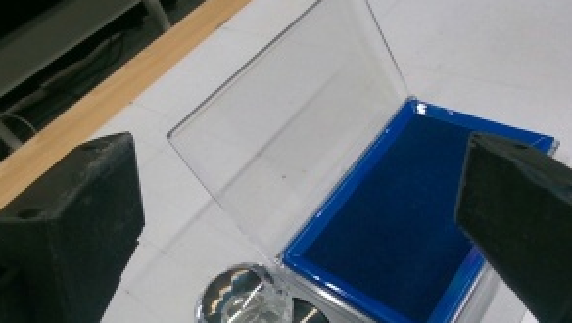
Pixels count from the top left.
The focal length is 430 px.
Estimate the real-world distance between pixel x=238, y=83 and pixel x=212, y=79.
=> 7.1 inches
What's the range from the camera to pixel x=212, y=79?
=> 14.6 inches
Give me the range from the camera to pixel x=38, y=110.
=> 63.3 inches
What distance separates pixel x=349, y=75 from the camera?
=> 9.8 inches
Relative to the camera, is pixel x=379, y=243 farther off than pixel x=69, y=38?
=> no
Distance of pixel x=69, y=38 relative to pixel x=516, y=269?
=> 72.4 inches
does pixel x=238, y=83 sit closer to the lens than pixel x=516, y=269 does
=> no
